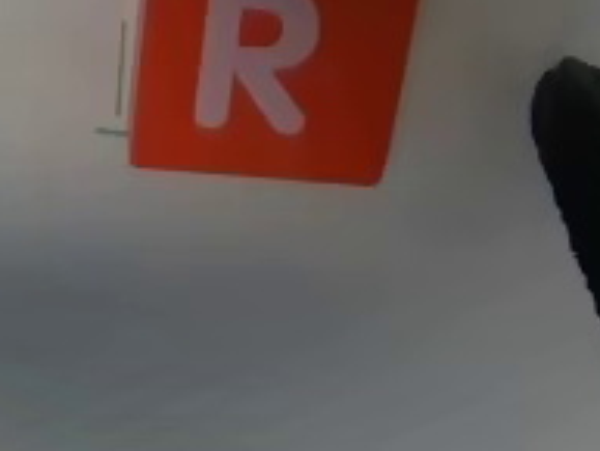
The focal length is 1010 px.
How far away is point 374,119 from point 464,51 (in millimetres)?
21

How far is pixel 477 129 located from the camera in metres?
0.136

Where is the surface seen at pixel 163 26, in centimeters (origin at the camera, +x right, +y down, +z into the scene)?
(-1.5, -2.1, 10.7)

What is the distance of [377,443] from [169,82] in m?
0.071

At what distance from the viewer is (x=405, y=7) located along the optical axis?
111 mm

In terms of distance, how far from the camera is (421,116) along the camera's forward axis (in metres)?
0.134

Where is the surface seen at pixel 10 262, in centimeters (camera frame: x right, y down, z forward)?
(-3.9, 0.5, 13.3)

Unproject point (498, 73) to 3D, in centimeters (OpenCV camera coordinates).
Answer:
(2.4, -1.9, 13.3)

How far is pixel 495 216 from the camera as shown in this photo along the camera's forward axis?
143mm

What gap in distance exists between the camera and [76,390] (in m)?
0.144

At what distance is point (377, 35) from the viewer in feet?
0.366

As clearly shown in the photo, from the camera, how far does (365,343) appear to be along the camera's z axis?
14.9cm

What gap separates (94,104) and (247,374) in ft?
0.151

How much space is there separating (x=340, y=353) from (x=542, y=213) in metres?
0.033

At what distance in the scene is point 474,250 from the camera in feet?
0.474

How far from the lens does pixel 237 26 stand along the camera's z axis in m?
0.108
